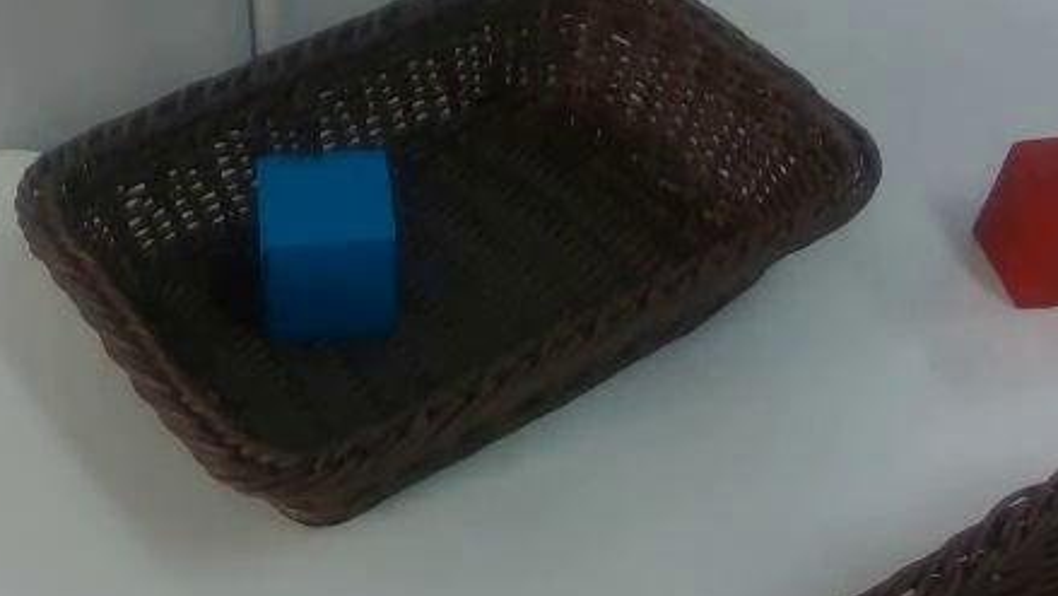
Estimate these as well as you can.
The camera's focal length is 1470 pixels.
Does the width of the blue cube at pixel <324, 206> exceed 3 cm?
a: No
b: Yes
b: Yes
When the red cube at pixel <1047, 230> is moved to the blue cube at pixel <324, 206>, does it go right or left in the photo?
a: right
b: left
b: left
